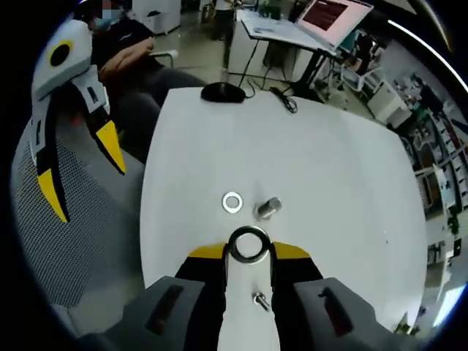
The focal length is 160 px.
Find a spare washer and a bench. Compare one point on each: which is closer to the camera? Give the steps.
Spare washer: at (232, 202), depth ~ 25.9 cm
Bench: at (328, 168), depth ~ 33.3 cm
Compare the depths: 25.9 < 33.3
Closer: spare washer
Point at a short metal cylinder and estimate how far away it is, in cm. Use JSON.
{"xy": [268, 208], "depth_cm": 20.4}
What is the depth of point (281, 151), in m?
0.324
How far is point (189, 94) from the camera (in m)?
0.353
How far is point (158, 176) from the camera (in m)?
0.252
